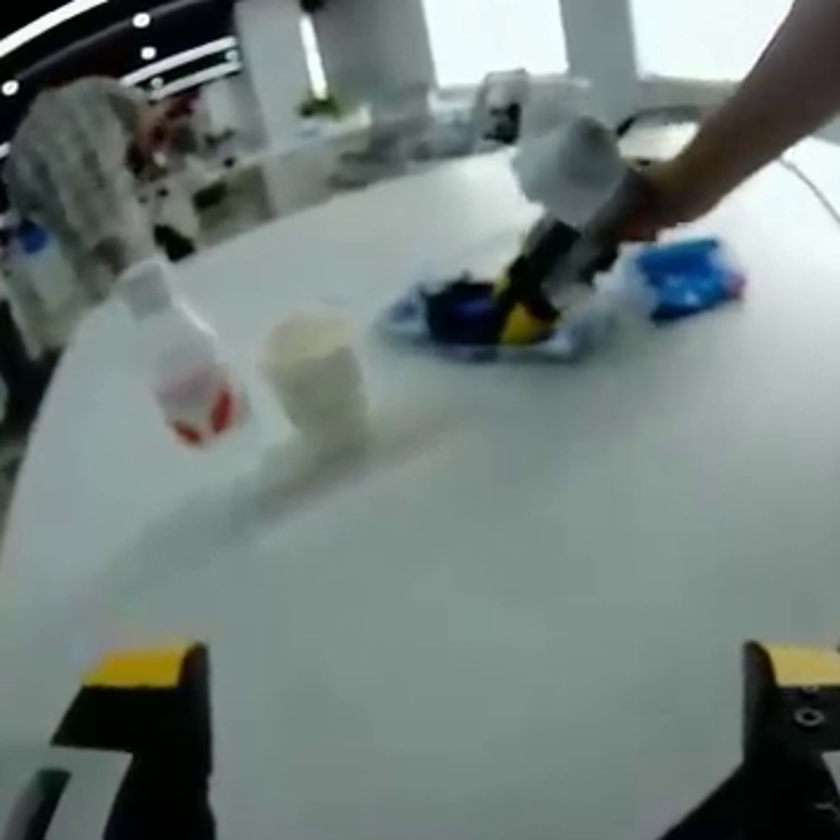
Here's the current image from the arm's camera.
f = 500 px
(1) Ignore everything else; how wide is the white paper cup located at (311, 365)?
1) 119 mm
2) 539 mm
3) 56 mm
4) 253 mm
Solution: 3)
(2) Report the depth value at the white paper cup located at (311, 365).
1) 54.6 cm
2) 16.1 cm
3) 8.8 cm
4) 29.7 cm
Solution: 4)
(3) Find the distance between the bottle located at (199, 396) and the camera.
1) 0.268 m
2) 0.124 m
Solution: 1)
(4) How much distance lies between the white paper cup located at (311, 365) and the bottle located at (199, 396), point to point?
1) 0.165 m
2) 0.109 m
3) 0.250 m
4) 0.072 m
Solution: 4)
